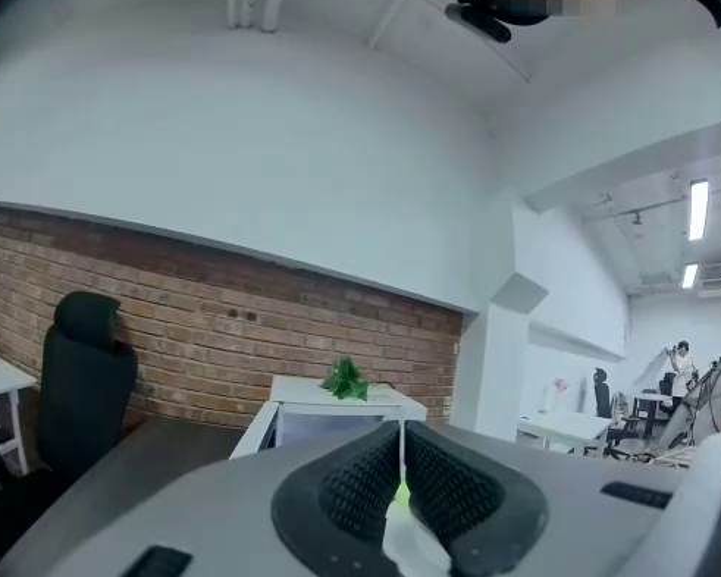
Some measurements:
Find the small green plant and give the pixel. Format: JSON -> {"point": [347, 378]}
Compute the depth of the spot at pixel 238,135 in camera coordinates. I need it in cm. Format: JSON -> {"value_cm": 80.7}
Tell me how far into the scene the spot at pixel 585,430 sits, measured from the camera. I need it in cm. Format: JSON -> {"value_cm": 79.9}
